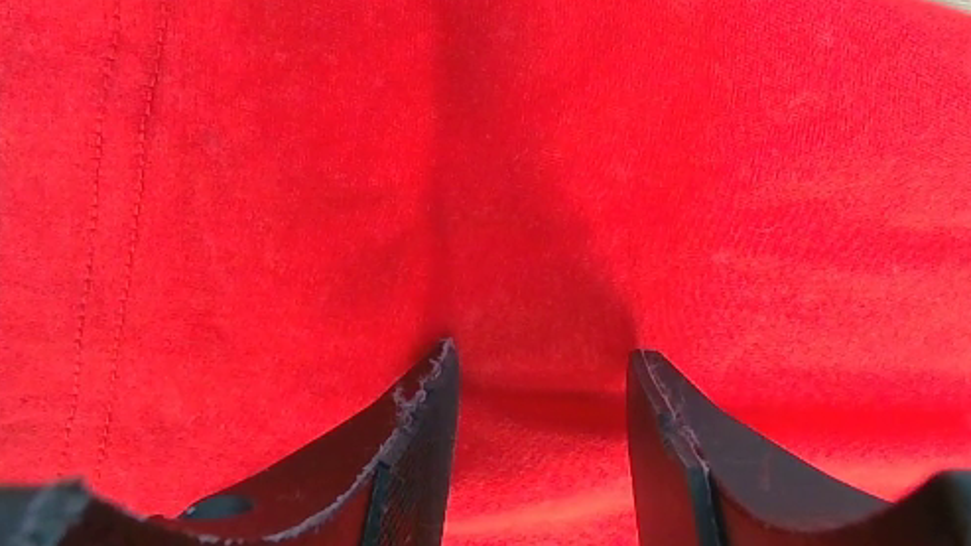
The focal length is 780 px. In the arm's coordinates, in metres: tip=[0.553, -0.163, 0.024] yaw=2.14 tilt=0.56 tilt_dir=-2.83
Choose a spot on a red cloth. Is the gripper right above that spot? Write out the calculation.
Red cloth: at (339, 93)
Going straight down, the gripper lands at: (541, 352)
Error right in the image ≈ -0.034 m
Error up in the image ≈ 0.051 m
Image right, in the arm's axes = (cos(yaw), sin(yaw)) = (cos(2.14), sin(2.14)) = (-0.539, 0.842)
Image up, in the arm's axes = (-sin(yaw), cos(yaw)) = (-0.842, -0.539)
Move = error right × image right + error up × image up = -0.034 × (-0.539, 0.842) + 0.051 × (-0.842, -0.539) = (-0.025, -0.056) m
New position = tip + move = (0.553, -0.163) + (-0.025, -0.056) = (0.528, -0.219) m
Length of the move = √((-0.025)² + (-0.056)²) = 0.061 m
Lined up (within 0.02 m)? 0.061 ≥ 0.02, so no
